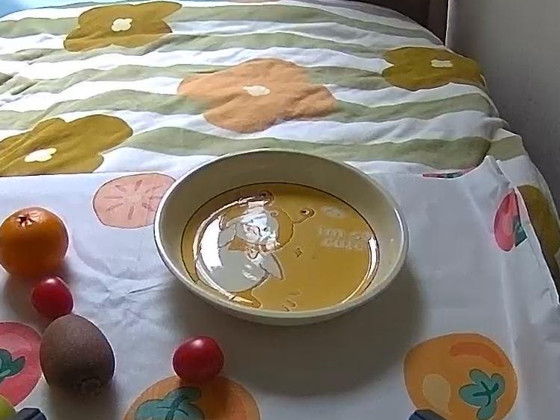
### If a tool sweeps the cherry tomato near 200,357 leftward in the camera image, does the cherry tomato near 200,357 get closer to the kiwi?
Yes.

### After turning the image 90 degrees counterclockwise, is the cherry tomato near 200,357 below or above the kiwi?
Above.

